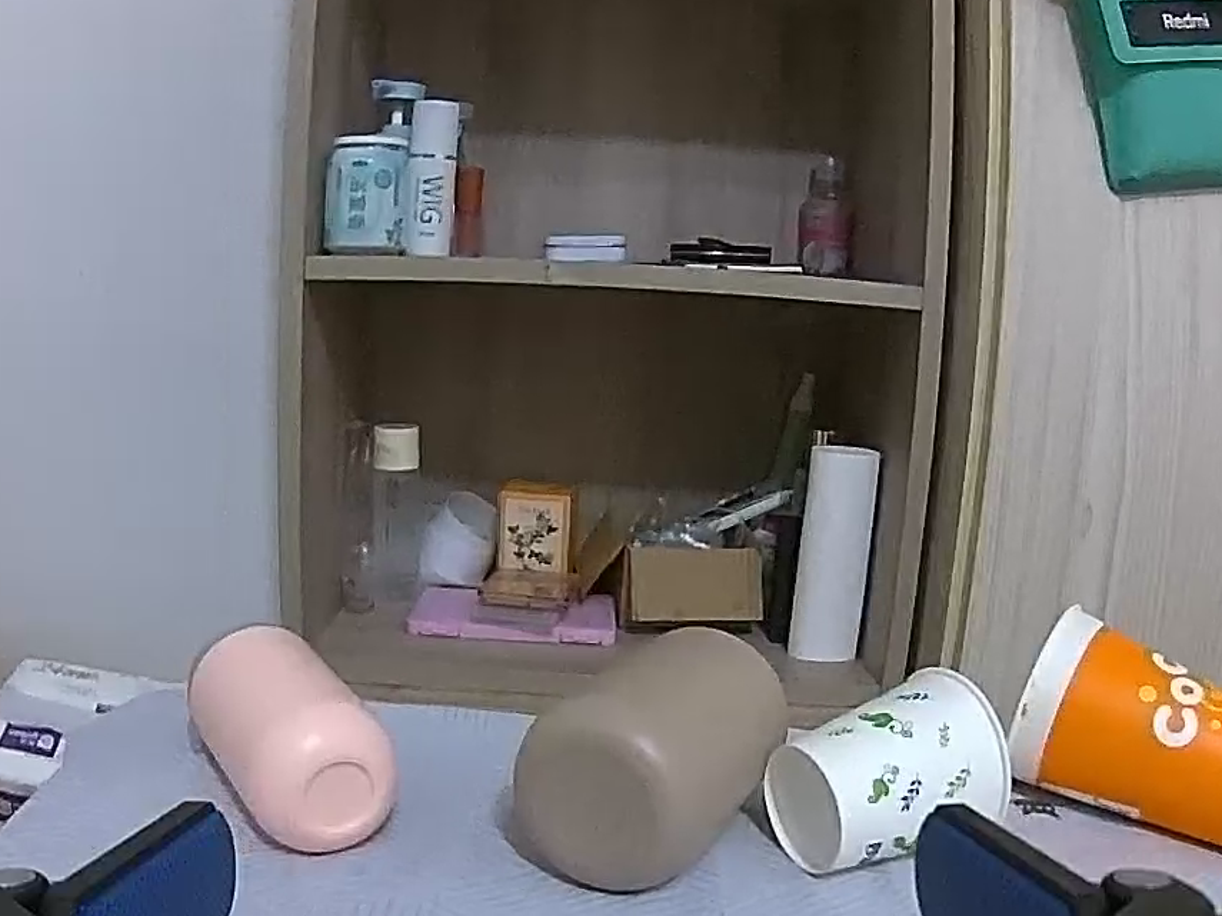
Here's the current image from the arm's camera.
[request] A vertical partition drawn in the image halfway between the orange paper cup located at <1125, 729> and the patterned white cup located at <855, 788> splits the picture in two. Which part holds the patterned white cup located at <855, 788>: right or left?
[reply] left
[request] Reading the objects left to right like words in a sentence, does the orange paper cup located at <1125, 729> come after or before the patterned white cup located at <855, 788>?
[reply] after
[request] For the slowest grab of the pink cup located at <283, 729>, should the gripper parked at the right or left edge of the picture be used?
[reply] right
